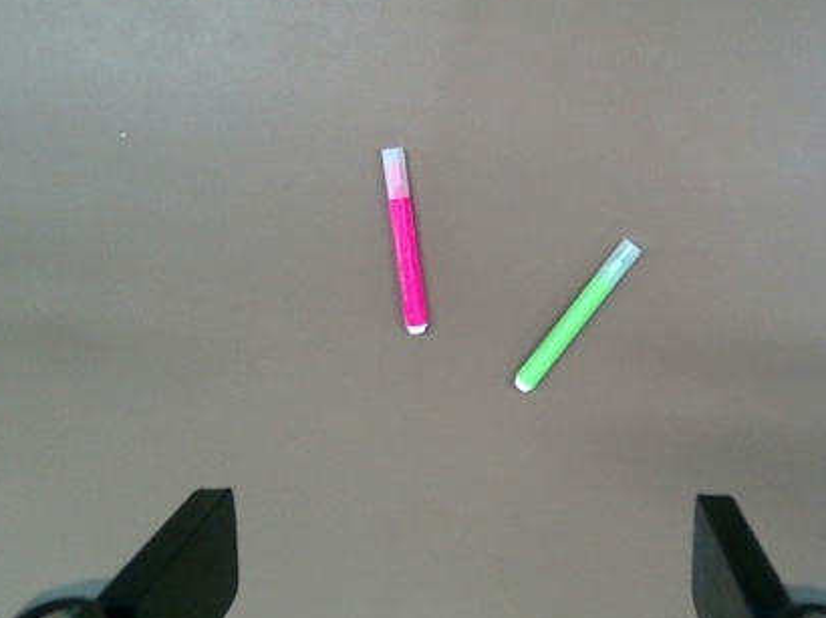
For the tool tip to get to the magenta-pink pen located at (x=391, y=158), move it 79 mm to the left, 66 mm up and 395 mm forward.
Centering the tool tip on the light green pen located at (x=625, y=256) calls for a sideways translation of 86 mm to the right.
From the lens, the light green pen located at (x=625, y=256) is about 552 mm away.
